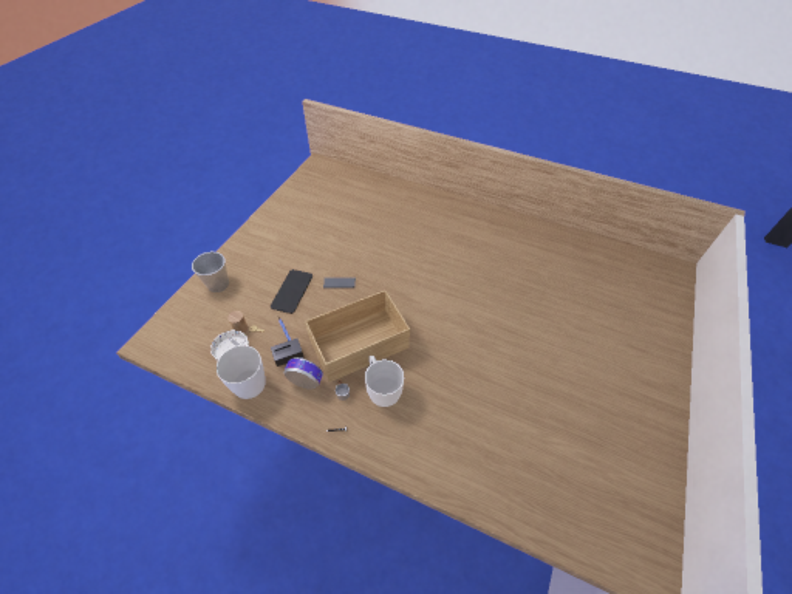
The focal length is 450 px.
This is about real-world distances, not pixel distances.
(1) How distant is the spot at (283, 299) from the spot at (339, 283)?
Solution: 6 inches.
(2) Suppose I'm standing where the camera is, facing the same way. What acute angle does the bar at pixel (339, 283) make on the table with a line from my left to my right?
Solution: 1°.
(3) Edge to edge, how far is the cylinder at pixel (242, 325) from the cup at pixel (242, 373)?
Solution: 4 inches.
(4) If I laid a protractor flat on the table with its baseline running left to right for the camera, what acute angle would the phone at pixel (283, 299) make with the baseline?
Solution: 75°.
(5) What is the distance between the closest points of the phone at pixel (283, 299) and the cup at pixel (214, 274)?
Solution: 6 inches.
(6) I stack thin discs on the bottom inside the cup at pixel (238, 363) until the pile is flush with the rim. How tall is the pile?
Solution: 4 inches.
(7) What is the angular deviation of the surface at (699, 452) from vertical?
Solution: 0°.
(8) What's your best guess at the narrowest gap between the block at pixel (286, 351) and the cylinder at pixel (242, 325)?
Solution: 4 inches.
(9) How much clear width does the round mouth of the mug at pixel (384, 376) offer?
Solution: 3 inches.
